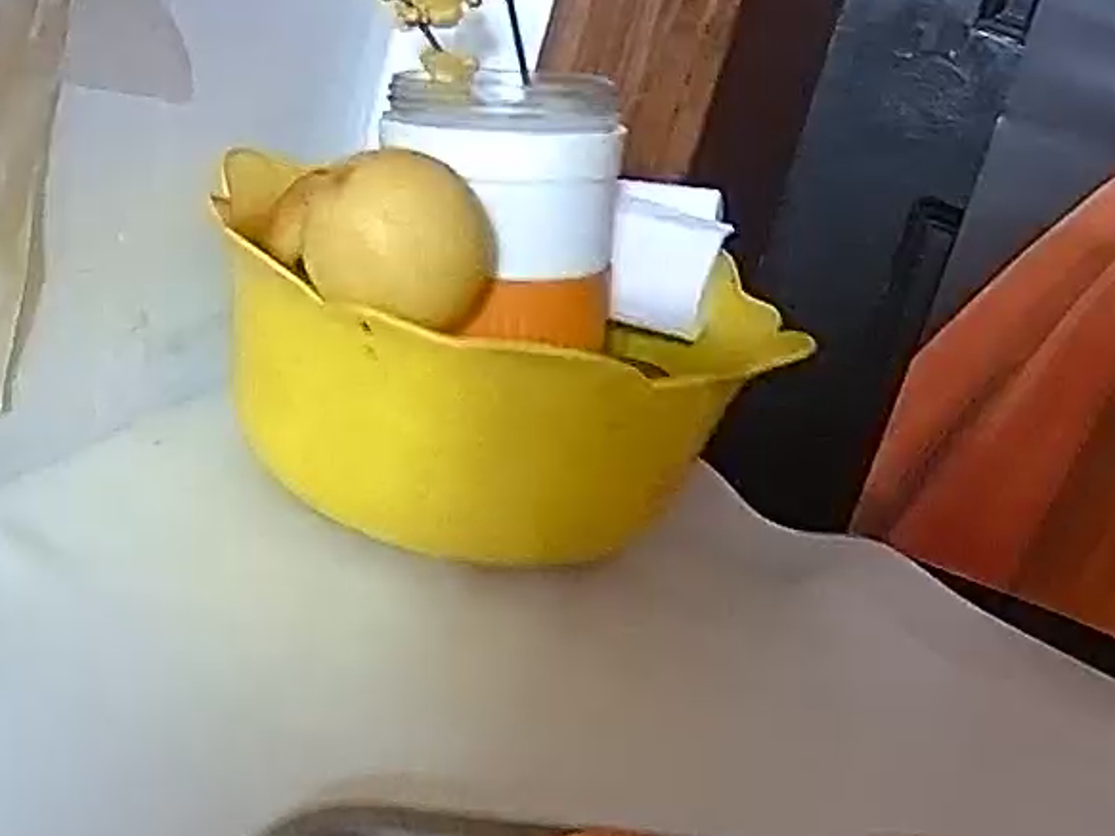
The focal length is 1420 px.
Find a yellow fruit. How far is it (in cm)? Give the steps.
Pixel: (396, 234)
Edges: (310, 209), (494, 260)
Size in pixels = sqrt((494 - 310)^2 + (260 - 209)^2) = 191 px
Real size ≈ 5.6 cm
Distance = focal length * real size / size in pixels = 1420 * 5.6 / 191 = 41.6 cm
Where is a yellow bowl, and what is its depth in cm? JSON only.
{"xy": [427, 442], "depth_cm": 43.4}
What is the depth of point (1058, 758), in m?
0.487
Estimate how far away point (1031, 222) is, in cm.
74.4
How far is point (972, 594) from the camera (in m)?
0.841
